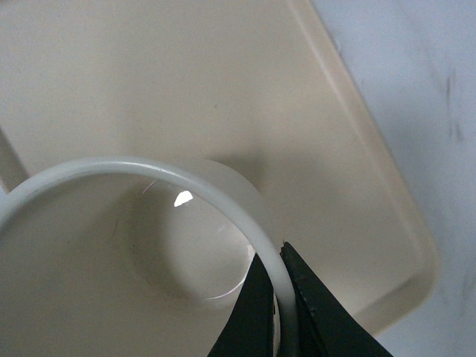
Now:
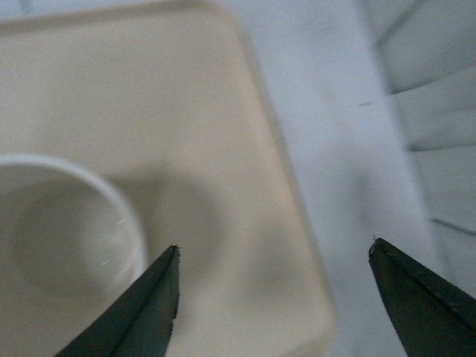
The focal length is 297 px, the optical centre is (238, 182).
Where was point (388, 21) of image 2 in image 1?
out of view
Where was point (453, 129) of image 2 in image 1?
out of view
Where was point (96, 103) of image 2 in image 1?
[110, 29]
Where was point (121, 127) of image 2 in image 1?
[147, 51]
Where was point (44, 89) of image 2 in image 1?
[49, 28]
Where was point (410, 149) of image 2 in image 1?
out of view
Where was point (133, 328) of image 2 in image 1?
on the gripper
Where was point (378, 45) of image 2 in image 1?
out of view
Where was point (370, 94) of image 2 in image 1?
out of view
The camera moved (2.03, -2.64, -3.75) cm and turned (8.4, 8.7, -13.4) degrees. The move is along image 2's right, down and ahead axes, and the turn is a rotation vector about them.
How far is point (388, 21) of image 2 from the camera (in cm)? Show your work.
In image 1: out of view, so can't triangulate
Depth ≈ 24.0 cm
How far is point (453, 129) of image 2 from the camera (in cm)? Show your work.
In image 1: out of view, so can't triangulate
Depth ≈ 21.7 cm
